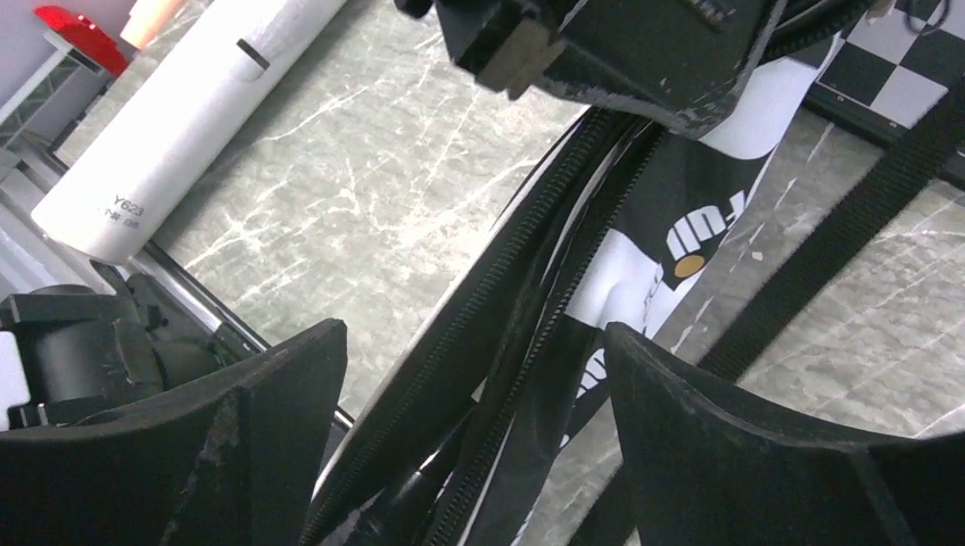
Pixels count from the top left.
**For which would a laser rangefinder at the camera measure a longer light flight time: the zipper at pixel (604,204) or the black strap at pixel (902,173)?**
The black strap.

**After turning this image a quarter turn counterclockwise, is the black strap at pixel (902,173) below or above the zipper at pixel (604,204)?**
Above.

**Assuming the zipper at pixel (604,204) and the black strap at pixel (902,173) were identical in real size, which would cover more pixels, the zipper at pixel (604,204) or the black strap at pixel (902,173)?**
The zipper.

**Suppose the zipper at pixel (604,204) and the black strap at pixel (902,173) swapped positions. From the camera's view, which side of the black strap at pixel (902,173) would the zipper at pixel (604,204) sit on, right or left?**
Right.

